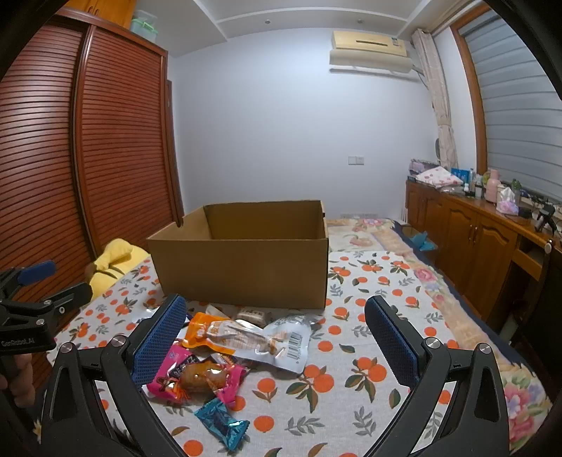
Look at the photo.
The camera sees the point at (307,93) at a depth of 179 centimetres.
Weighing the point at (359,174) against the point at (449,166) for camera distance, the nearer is the point at (449,166).
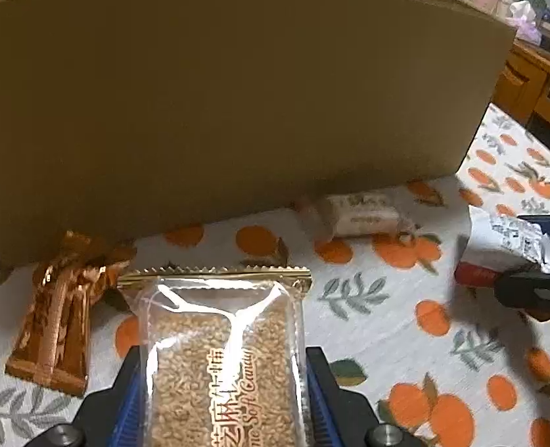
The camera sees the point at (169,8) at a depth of 12 centimetres.
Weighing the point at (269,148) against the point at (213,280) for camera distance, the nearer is the point at (213,280).
